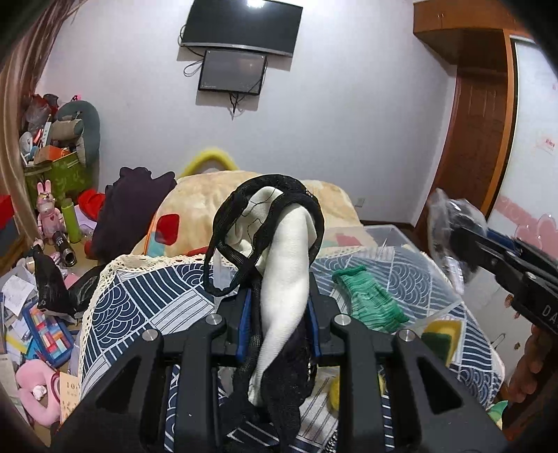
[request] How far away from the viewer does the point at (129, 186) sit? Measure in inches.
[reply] 22.2
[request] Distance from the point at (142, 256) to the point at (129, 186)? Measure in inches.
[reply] 17.5
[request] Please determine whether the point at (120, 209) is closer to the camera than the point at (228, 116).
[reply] yes
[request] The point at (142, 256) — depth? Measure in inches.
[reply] 10.6
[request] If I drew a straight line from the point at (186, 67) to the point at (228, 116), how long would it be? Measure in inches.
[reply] 18.4
